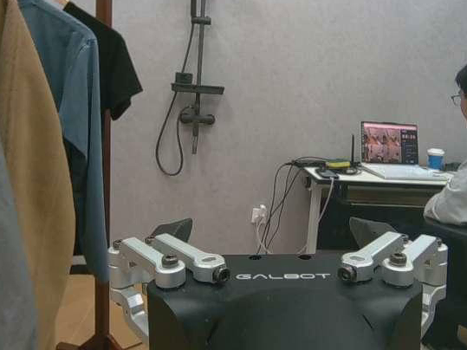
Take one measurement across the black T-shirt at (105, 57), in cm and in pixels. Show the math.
Physical size ≈ 25.9 cm
Opposite edges: (91, 16), (124, 111)
Size in pixels = √((124 - 91)² + (111 - 16)²) = 101 px
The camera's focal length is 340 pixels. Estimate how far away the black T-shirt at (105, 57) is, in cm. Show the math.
Distance from the camera = focal length × physical size / size in pixels = 340 × 25.9 / 101 = 87.2 cm
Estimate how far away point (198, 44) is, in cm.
186.6
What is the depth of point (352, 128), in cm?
206.3
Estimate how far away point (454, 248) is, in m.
1.113
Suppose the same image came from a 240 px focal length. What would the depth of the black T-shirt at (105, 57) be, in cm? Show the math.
Distance from the camera = focal length × physical size / size in pixels = 240 × 25.9 / 101 = 61.5 cm
